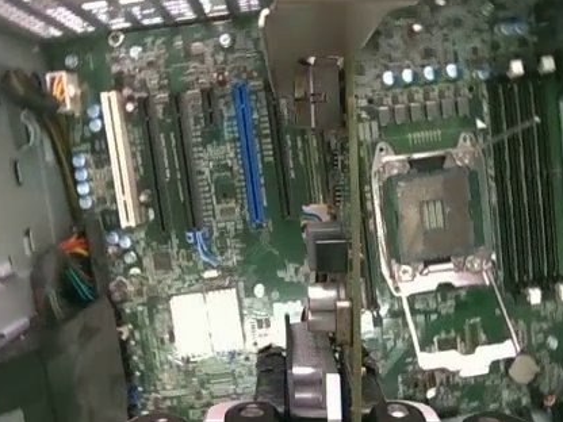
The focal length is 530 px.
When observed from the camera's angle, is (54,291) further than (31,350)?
Yes

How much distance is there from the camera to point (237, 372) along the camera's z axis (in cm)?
36.3

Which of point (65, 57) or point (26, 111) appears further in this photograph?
point (65, 57)

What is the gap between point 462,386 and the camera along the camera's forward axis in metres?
0.36

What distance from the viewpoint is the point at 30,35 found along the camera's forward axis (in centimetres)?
31.8

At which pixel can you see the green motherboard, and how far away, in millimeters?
[196,226], 350 millimeters

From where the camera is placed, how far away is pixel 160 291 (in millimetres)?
358

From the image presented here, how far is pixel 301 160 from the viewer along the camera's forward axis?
1.140 feet

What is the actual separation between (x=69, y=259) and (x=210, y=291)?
0.09 meters

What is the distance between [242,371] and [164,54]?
0.710ft

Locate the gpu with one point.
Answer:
[349,241]

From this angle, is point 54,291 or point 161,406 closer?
point 54,291

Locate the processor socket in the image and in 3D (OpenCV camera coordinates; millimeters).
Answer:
[432, 207], at (100, -2, 352)

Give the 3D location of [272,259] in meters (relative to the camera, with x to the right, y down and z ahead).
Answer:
(-0.006, 0.032, 0.355)

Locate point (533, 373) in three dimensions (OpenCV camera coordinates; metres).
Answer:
(0.172, 0.111, 0.360)

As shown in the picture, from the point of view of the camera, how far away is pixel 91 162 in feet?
1.14

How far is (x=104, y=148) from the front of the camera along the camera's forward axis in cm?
34.4

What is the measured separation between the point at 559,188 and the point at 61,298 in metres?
0.32

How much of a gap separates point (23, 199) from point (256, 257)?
0.474 ft

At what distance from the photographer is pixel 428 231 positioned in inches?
13.89
